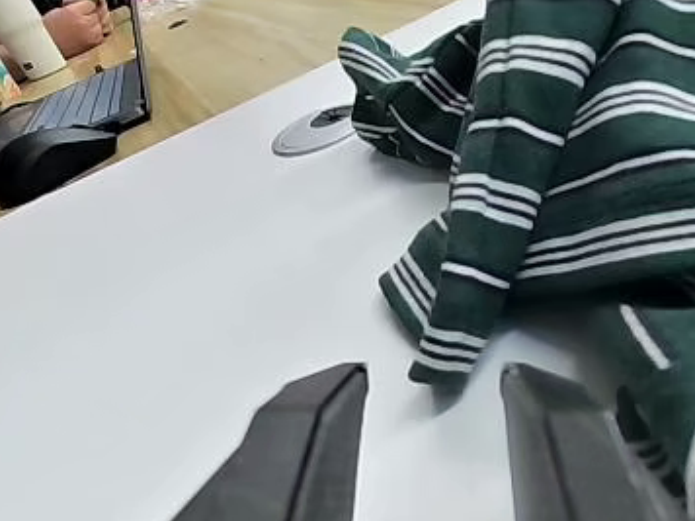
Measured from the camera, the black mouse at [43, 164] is 44.8 centimetres away.
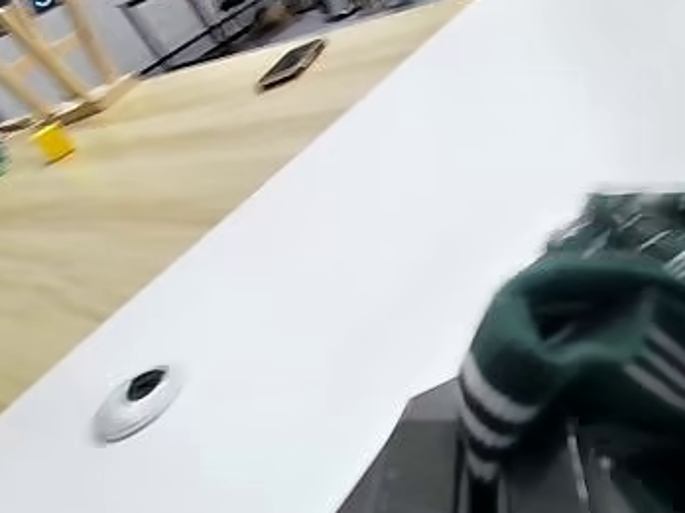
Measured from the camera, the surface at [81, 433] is 36.1 centimetres away.
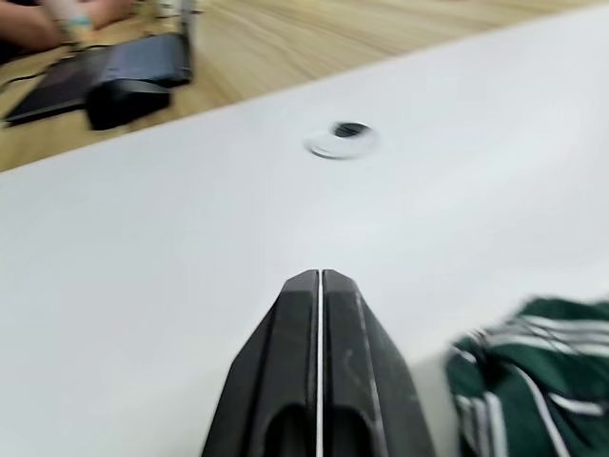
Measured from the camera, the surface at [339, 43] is 40.8 centimetres away.
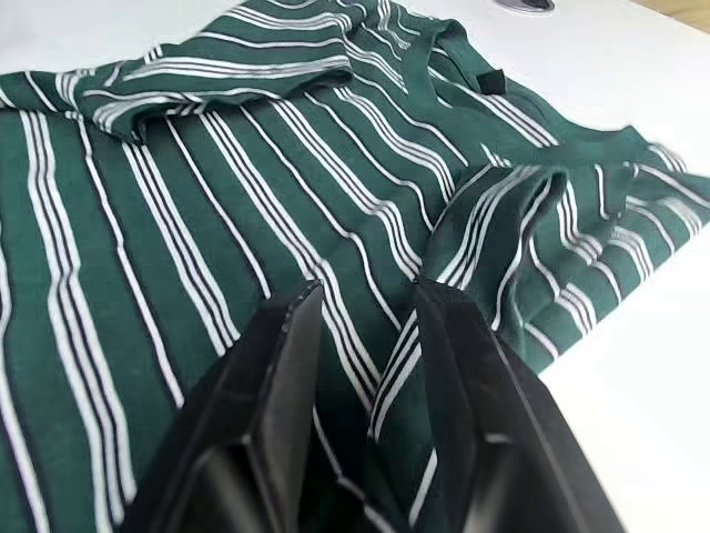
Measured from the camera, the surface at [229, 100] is 18.3 centimetres away.
